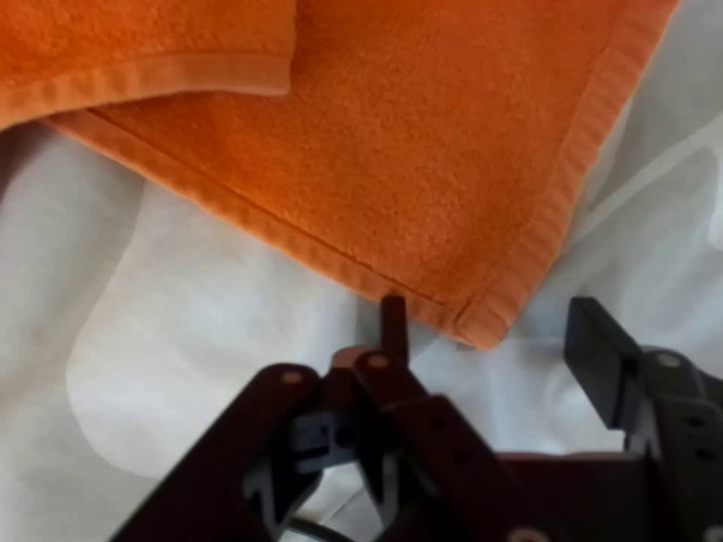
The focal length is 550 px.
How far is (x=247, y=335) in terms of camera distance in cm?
16.0

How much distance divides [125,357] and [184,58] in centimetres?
8.2

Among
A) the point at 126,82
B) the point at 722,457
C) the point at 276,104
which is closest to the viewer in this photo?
the point at 722,457

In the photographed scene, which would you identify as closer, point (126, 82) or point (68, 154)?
point (126, 82)

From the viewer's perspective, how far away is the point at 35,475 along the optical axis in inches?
6.11

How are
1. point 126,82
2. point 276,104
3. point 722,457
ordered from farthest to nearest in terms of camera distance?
point 276,104
point 126,82
point 722,457

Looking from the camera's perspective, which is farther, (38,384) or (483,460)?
(38,384)

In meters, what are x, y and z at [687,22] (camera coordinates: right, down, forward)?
(0.102, -0.078, 0.169)

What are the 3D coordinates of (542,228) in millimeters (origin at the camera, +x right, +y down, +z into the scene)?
(50, -12, 149)

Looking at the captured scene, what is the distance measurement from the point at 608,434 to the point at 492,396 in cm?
4.1

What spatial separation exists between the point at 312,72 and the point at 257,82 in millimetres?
27

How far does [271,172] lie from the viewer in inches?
5.97

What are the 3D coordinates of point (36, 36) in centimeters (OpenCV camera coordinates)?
(-7.1, -5.1, 12.4)

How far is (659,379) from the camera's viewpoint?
0.11 meters

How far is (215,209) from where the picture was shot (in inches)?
5.93

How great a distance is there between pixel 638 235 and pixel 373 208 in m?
0.09

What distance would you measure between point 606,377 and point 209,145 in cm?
12.0

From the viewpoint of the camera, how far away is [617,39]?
0.15m

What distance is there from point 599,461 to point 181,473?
0.07 meters

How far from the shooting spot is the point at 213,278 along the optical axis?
15.9cm

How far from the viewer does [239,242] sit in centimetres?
15.9

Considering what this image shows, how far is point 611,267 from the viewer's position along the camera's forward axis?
17.1cm

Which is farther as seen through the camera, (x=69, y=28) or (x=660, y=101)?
(x=660, y=101)
